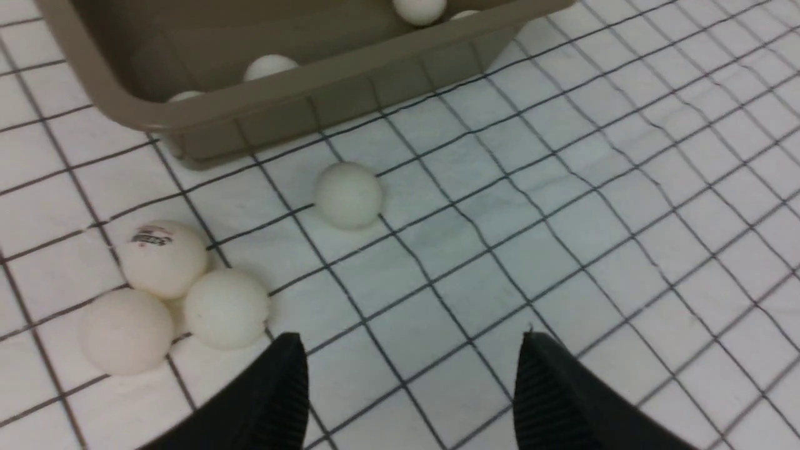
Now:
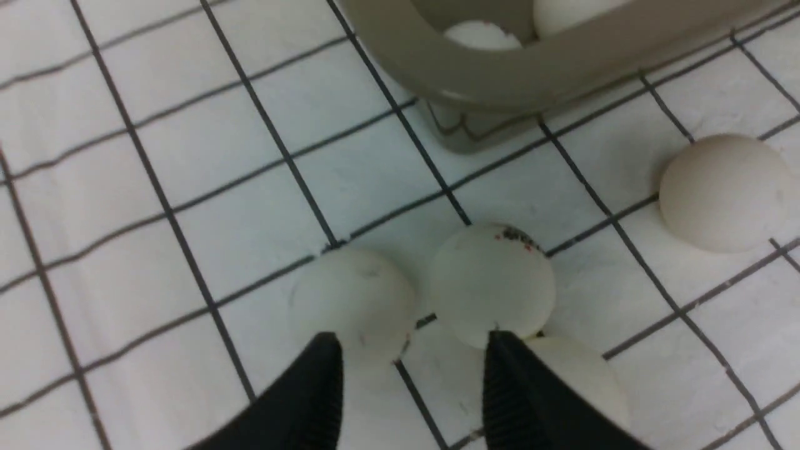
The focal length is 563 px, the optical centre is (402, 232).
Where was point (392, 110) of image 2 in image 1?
[149, 142]
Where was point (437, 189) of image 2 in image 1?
[177, 191]
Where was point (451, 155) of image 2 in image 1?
[188, 171]
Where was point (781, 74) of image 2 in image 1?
[408, 133]
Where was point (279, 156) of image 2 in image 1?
[62, 167]
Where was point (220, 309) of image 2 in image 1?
[9, 262]
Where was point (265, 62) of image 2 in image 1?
[59, 109]
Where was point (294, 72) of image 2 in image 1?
[81, 114]
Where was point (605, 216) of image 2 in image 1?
[287, 211]
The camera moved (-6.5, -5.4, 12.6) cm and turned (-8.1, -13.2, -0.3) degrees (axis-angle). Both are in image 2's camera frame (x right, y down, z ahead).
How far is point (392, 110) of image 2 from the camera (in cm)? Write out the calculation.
Same point in image 1: (149, 142)
Lens distortion: small
Without the rotation = (149, 142) rotated by (8.1, 13.2, 0.3) degrees = (288, 66)
Disparity in x = 288 − 392 = -104 px
Pixels from centre = 288 − 402 = -114 px
Depth = (focal length × move right − pixels from centre × move ahead) ÷ disparity = (563 × (-6.5) − (-114) × 12.6) ÷ (-104) = (-3659.5 − (-1436.4)) ÷ (-104) = -2223.1 ÷ (-104) = 21.4 cm
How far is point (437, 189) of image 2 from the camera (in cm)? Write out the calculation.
Same point in image 1: (177, 191)
Lens distortion: small
Without the rotation = (177, 191) rotated by (8.1, 13.2, 0.3) degrees = (315, 114)
Disparity in x = 315 − 437 = -122 px
Pixels from centre = 315 − 402 = -87 px
Depth = (focal length × move right − pixels from centre × move ahead) ÷ disparity = (563 × (-6.5) − (-87) × 12.6) ÷ (-122) = (-3659.5 − (-1096.2)) ÷ (-122) = -2563.3 ÷ (-122) = 21.0 cm
